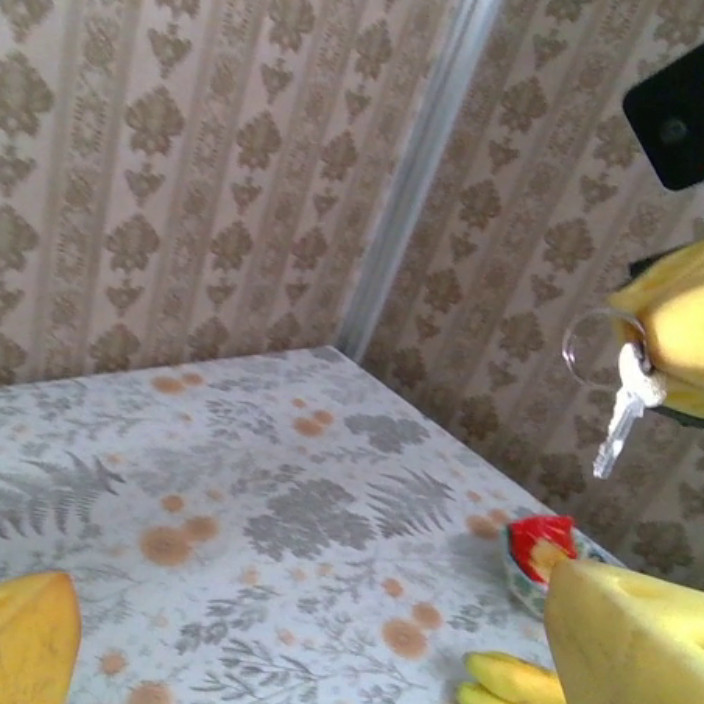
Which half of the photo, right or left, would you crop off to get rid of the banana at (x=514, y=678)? right
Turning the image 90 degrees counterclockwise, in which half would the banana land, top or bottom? top
